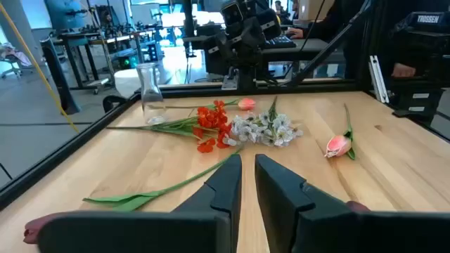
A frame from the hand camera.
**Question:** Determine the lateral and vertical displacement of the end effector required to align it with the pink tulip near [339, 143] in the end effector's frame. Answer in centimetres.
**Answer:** Right by 18.1 cm, then down by 10.0 cm.

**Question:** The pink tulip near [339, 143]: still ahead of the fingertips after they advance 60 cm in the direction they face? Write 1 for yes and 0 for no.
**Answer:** 0

